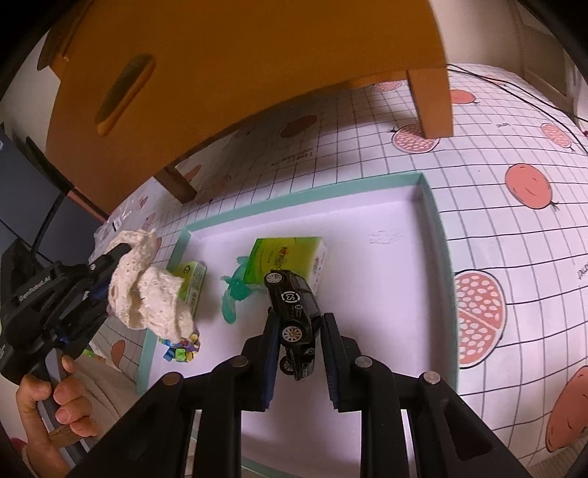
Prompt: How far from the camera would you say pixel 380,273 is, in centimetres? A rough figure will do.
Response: It's about 17 cm away.

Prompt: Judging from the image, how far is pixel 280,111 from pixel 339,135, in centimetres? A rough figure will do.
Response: Just about 25 cm.

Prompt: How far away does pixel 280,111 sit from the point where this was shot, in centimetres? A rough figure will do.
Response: Approximately 46 cm.

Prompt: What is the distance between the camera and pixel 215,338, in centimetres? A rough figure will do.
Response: Somewhere near 21 cm.

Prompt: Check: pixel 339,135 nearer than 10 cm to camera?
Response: no

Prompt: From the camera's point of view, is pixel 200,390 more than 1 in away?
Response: yes

